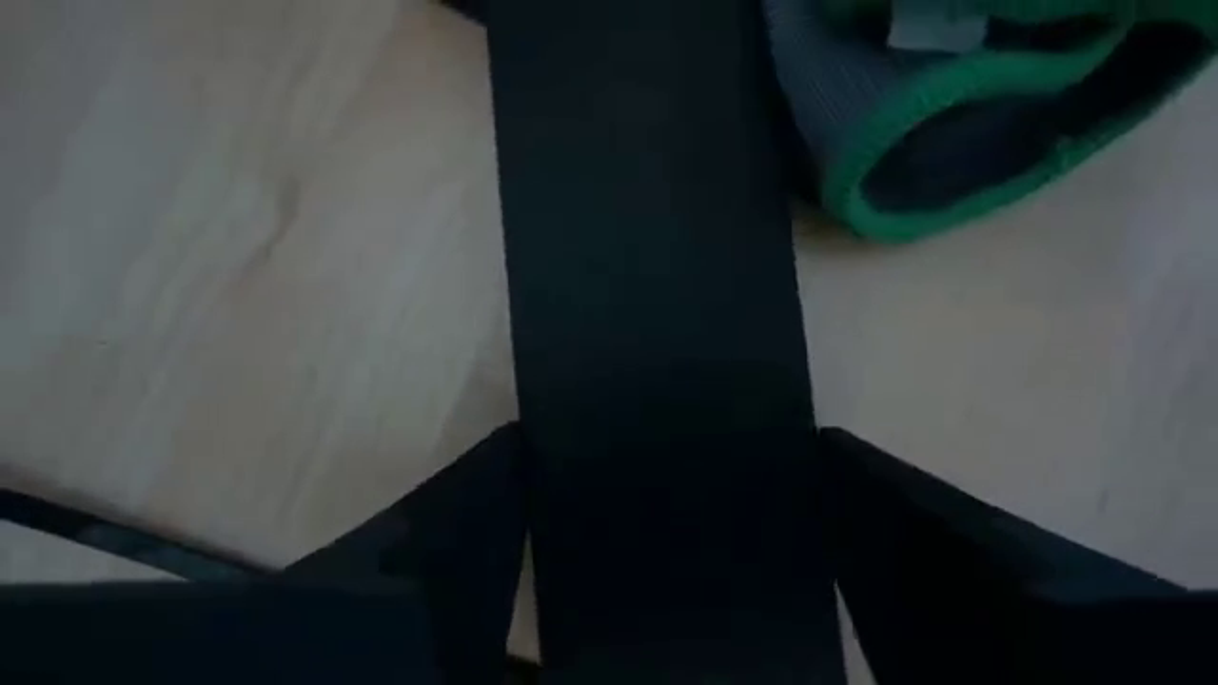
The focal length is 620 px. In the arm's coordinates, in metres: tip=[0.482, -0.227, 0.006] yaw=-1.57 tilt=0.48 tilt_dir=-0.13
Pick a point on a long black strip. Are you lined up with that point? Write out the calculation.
Long black strip: pixel (657, 330)
Going straight down, the gripper lands at: (672, 448)
Offset right in the picture ≈ -0.003 m
Offset up in the picture ≈ 0.021 m
Picture right, in the arm's axes = (cos(yaw), sin(yaw)) = (cos(-1.57), sin(-1.57)) = (0.001, -1.000)
Picture up, in the arm's axes = (-sin(yaw), cos(yaw)) = (1.000, 0.001)
Move = offset right * picture right + offset up * picture up = -0.003 * (0.001, -1.000) + 0.021 * (1.000, 0.001) = (0.021, 0.003) m
Target = tip + move = (0.482, -0.227) + (0.021, 0.003) = (0.503, -0.224) m
Length of the move = sqrt(0.021^2 + 0.003^2) = 0.021 m
Lined up (within 0.02 m)? 0.021 >= 0.02, so no
